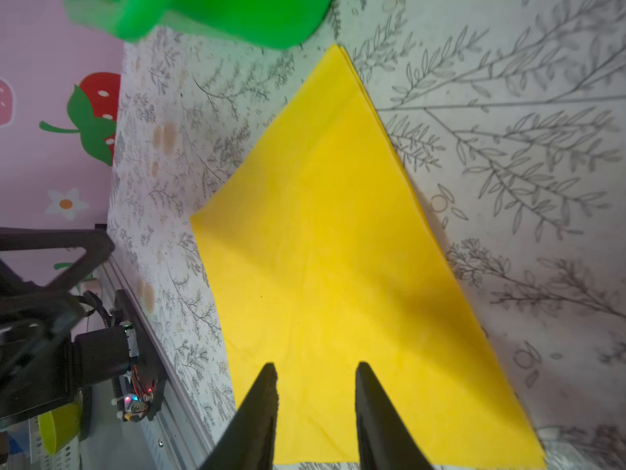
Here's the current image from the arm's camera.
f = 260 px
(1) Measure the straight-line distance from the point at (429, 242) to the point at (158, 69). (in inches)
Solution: ~15.5 inches.
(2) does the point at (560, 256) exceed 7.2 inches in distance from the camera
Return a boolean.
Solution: False
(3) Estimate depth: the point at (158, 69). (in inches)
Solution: ~13.4 inches.
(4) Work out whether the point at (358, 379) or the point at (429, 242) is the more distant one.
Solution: The point at (429, 242).
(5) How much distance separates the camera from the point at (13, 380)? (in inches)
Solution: ~4.6 inches.
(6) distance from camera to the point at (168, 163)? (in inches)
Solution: ~12.6 inches.
